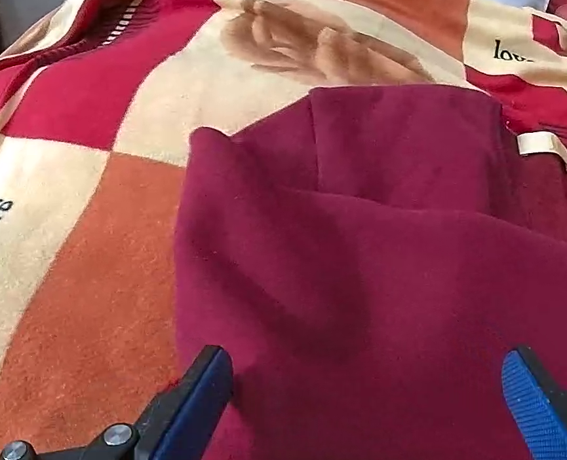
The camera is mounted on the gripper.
Question: distance from camera to the surface at (x=285, y=362)?
Answer: 0.141 m

Question: how far away is the surface at (x=451, y=210) from the camera in this shot
Answer: 0.174 m

Question: More than 0.099 m between the camera and the surface at (x=302, y=402)? Answer yes or no.
Answer: Yes

Question: Give me the depth of the surface at (x=358, y=8).
Answer: 0.346 m

